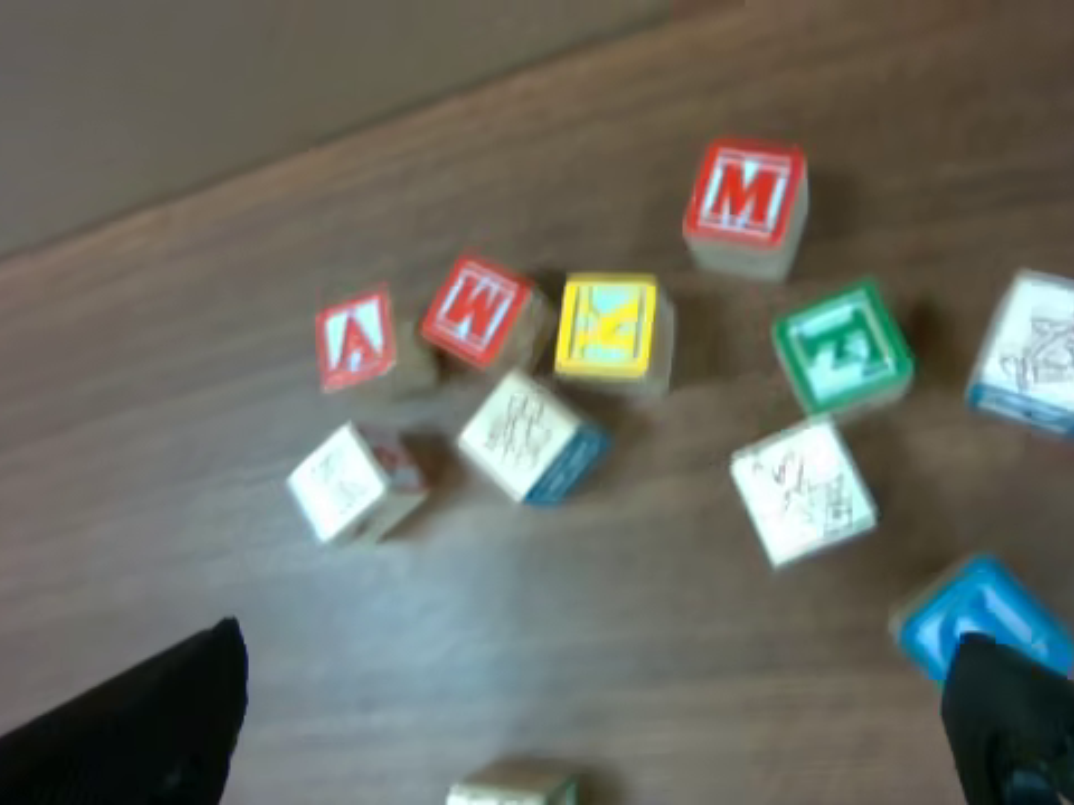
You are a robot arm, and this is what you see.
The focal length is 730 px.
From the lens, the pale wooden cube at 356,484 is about 24.3 cm away.
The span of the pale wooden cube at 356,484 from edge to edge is 4.1 cm.
